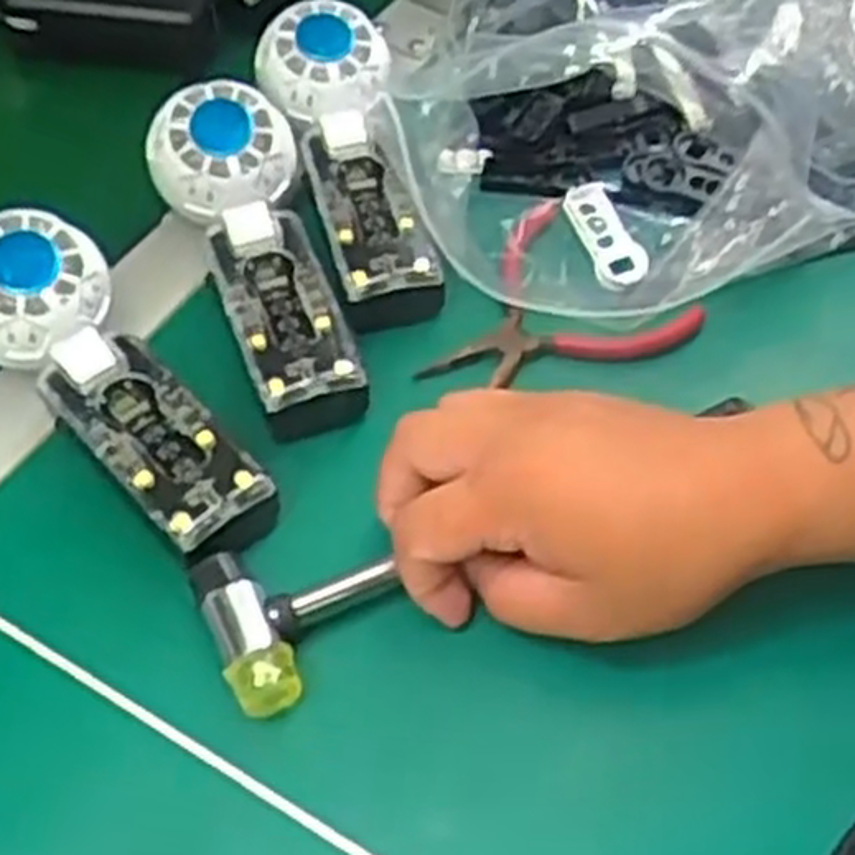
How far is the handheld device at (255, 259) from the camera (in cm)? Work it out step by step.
Opposite edges: (185, 86), (347, 425)
Physical span ≈ 16.1 cm
Apparent span = √((347 − 185)² + (425 − 86)²) = 376 px
Focal length ≈ 1220 px
Distance = focal length × physical span ÷ apparent span = 1220 × 16.1 ÷ 376 = 52.2 cm
